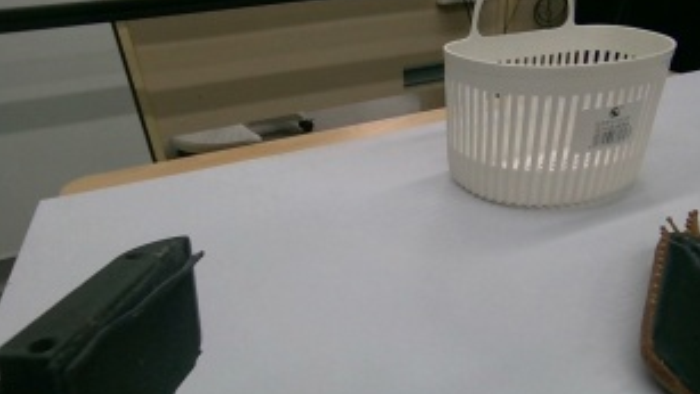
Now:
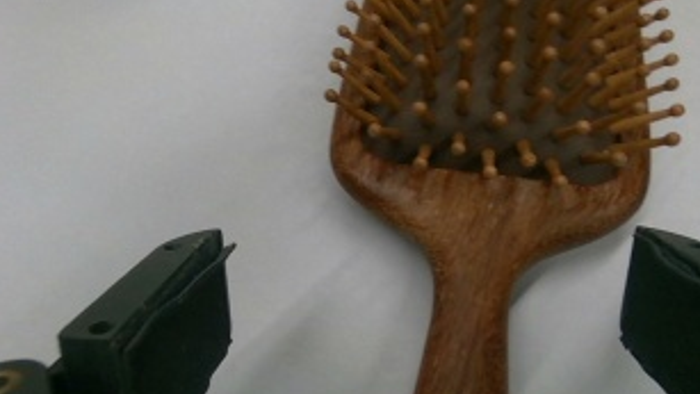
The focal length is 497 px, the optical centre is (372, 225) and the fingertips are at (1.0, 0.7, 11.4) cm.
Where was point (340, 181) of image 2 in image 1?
[650, 366]
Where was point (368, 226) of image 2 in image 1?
out of view
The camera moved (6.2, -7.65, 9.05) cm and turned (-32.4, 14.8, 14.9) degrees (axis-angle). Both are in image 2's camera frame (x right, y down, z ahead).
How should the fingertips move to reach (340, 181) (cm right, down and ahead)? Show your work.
Same point in image 1: (650, 366)
Lens distortion: small
Without the rotation = (650, 366) rotated by (32.4, -14.8, -14.9) degrees = (494, 22)
Parallax in y = 22 - 181 = -159 px
Pixels from centre = 22 - 225 = -203 px
Depth = (focal length · move down - pixels from centre · move ahead) / parallax = (497 · (-7.65) - (-203) · 9.05) / (-159) = (-3802.05 - (-1837.15)) / (-159) = -1964.9 / (-159) = 12.4 cm
Right of the camera = (x - centre x) · depth / focal length = (340 - 372) · 12.4 / 497 = -0.8 cm
Down from the camera = (y - centre y) · depth / focal length = (181 - 225) · 12.4 / 497 = -1.1 cm
Offset = (right, down, depth) - fingertips = (-0.8, -1.1, 12.4) - (1.0, 0.7, 11.4) = (-1.8, -1.8, 1.0) cm
Would closing now pinch that exact spot? maybe
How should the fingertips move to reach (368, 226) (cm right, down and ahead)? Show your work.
Same point in image 1: out of view, so can't triangulate
Depth by eye ≈ 13.5 cm
Right of the camera = (x - centre x) · depth / focal length = (368 - 372) · 13.5 / 497 = -0.1 cm
Down from the camera = (y - centre y) · depth / focal length = (226 - 225) · 13.5 / 497 = 0.0 cm
Offset = (right, down, depth) - fingertips = (-0.1, 0.0, 13.5) - (1.0, 0.7, 11.4) = (-1.1, -0.7, 2.1) cm
Would closing now pinch that exact spot? no
